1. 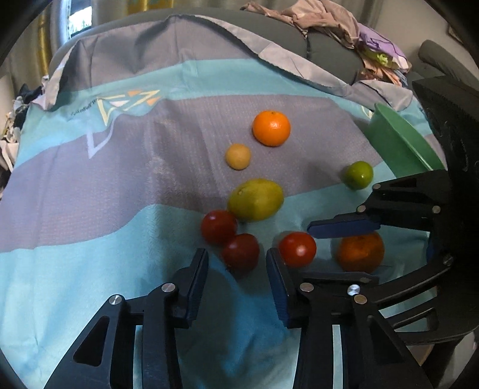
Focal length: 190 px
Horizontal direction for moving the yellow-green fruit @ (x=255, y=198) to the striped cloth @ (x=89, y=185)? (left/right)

Left.

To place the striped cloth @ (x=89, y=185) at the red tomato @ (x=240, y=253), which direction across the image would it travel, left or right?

Right.

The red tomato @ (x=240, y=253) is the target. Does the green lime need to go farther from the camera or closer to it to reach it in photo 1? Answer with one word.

Closer.

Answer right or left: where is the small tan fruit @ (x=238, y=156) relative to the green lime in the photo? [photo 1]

Left.

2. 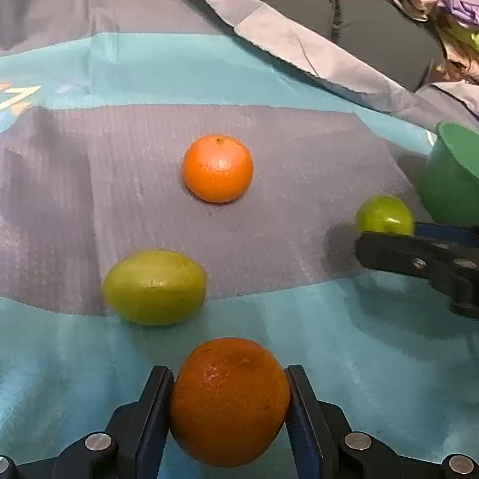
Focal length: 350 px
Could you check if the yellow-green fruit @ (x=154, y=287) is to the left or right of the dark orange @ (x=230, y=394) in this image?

Left.

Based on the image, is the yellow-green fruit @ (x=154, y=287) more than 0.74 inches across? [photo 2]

Yes.

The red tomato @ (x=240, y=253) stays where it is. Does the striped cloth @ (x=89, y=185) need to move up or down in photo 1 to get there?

Down.

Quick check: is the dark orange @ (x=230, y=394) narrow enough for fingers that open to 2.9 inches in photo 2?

Yes.

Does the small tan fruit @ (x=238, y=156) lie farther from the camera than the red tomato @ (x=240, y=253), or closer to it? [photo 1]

Farther.

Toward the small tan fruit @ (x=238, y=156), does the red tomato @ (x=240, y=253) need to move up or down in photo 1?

Up.

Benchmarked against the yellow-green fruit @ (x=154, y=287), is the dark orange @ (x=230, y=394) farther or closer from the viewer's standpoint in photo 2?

Closer.

